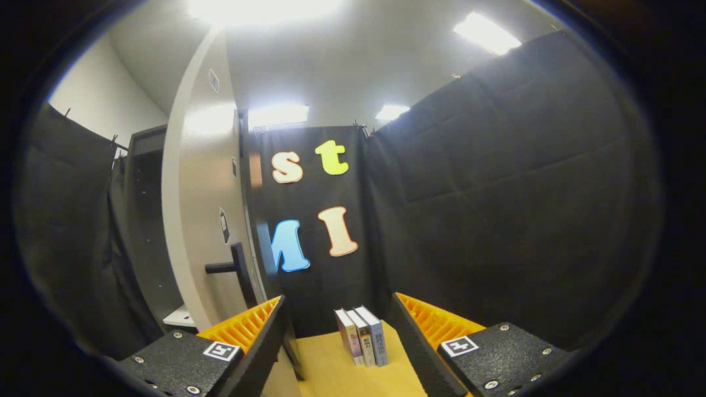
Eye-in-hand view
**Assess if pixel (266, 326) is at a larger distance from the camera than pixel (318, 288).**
No.

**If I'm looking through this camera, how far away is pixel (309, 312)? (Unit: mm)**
1020

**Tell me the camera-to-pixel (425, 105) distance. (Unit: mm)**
949

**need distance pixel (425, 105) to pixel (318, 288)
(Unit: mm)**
1243

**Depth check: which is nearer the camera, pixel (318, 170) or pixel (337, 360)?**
pixel (337, 360)

